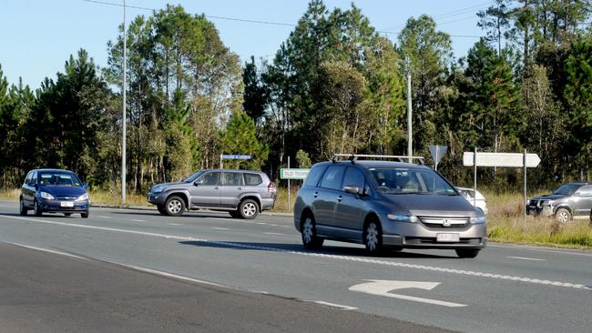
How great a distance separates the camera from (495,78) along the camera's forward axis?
7138cm

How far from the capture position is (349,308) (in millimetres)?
10172

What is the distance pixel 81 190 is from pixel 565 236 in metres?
16.2

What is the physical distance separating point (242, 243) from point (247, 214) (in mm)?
15906

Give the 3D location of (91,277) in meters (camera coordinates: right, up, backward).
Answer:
(-2.71, -1.48, -13.14)

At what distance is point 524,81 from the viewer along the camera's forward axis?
73312 millimetres

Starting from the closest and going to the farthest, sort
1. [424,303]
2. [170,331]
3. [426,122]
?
[170,331], [424,303], [426,122]

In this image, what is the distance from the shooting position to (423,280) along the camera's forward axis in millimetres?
13062

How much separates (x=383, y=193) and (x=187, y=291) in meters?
6.26

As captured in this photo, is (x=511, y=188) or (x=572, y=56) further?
(x=572, y=56)

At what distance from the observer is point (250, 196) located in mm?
36875

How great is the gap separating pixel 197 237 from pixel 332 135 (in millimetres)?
55988

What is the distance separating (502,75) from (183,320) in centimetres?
6435

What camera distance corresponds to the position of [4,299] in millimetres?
10969

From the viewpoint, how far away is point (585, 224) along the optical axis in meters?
26.8

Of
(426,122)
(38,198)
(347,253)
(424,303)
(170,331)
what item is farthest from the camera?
(426,122)

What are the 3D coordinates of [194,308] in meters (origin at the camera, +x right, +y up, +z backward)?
(-1.04, -1.46, -10.14)

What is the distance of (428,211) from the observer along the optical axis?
1638 centimetres

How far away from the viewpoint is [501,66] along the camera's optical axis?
234ft

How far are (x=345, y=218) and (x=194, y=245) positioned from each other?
3585 millimetres

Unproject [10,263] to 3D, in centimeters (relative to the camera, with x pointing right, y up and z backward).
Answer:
(-438, -149, -1520)

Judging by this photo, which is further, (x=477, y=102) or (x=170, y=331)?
(x=477, y=102)
